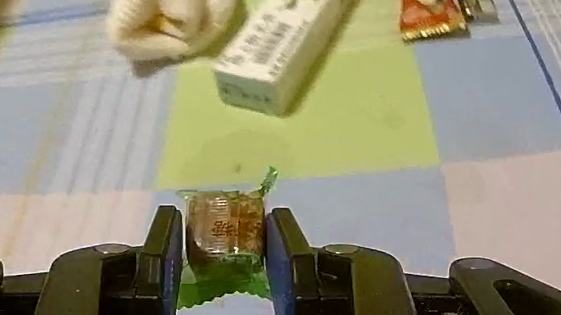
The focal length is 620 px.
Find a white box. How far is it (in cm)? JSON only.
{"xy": [263, 68], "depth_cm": 34.0}
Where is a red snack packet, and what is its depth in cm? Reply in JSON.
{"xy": [431, 13], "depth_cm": 37.1}
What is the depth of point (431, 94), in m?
0.334
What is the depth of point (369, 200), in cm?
29.1
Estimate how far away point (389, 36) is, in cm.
37.8
